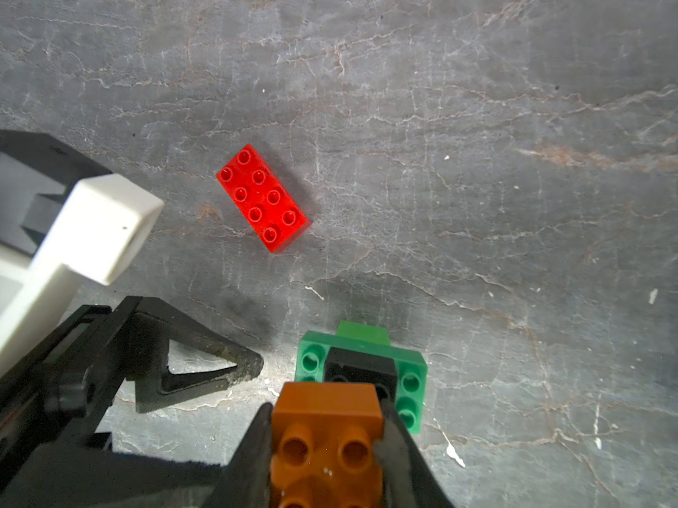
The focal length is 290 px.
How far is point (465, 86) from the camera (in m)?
0.188
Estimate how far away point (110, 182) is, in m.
0.099
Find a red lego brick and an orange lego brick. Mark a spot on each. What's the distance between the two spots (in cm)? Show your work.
Red lego brick: at (256, 191), depth ≈ 18.8 cm
Orange lego brick: at (326, 417), depth ≈ 8.1 cm
Offset across the image ≈ 9.4 cm
Depth offset = 18.8 − 8.1 = 10.7 cm
Distance = √(offset across the image² + depth offset²) = √(9.4² + 10.7²) = 14.2 cm
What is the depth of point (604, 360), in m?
0.175
